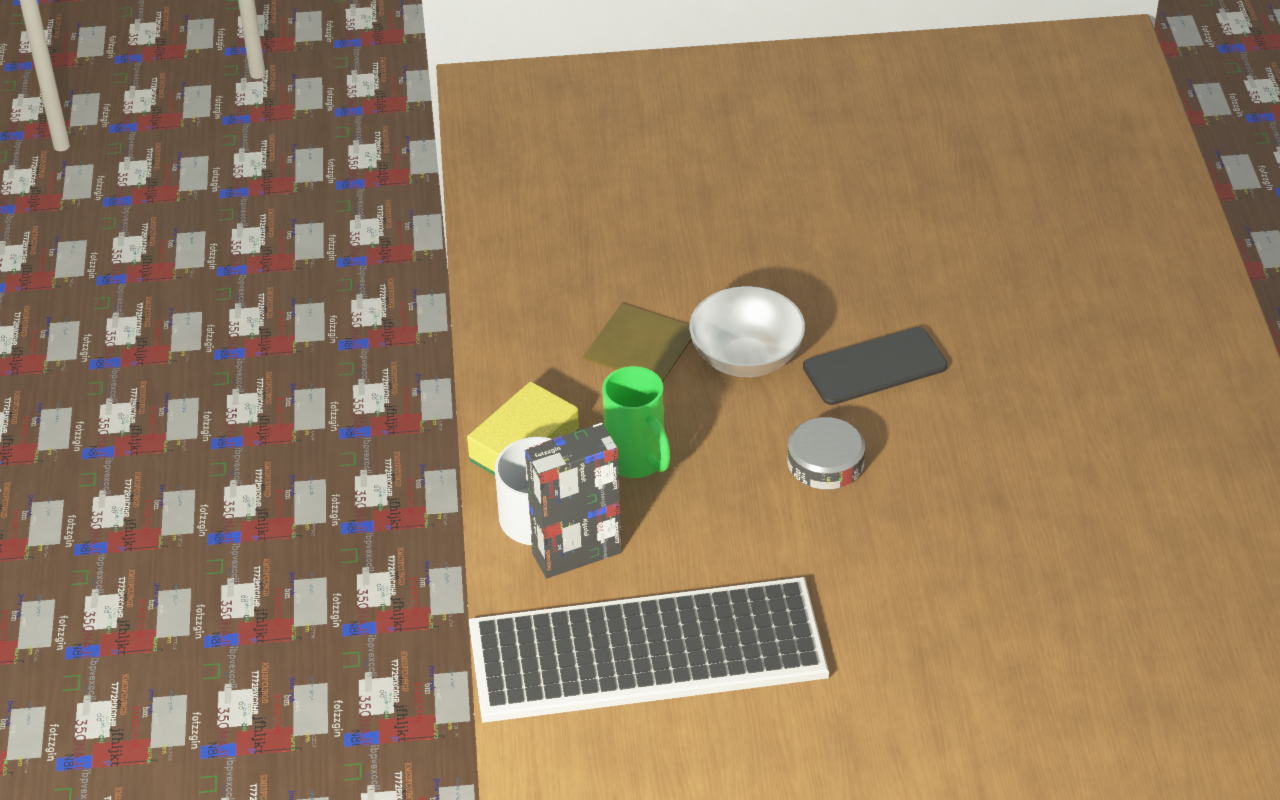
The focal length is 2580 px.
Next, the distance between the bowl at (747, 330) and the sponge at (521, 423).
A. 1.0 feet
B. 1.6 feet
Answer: A
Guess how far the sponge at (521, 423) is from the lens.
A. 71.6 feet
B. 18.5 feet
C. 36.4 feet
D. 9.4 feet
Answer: D
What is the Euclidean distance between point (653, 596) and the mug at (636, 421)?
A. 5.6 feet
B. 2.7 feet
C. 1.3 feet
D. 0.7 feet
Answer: D
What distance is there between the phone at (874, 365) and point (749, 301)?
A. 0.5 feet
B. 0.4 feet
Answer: A
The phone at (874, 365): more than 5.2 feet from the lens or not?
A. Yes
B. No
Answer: A
